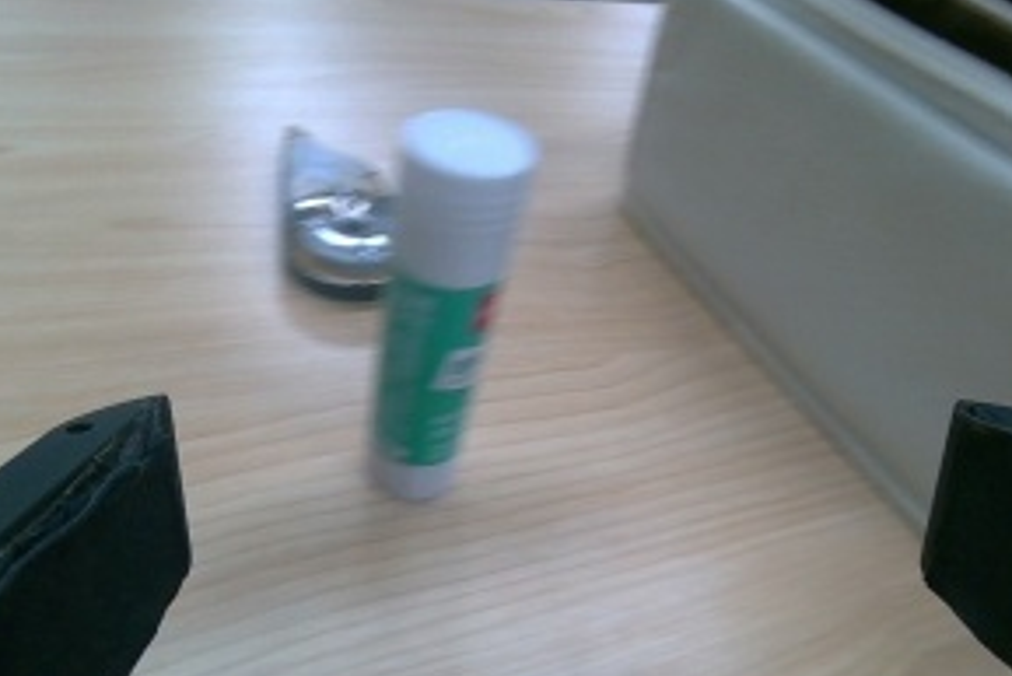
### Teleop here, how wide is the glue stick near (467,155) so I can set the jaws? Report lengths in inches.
around 0.9in

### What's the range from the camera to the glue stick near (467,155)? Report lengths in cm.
around 14.0cm

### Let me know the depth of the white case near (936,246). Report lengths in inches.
around 7.8in

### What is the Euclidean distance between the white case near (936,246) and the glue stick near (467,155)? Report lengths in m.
around 0.135m

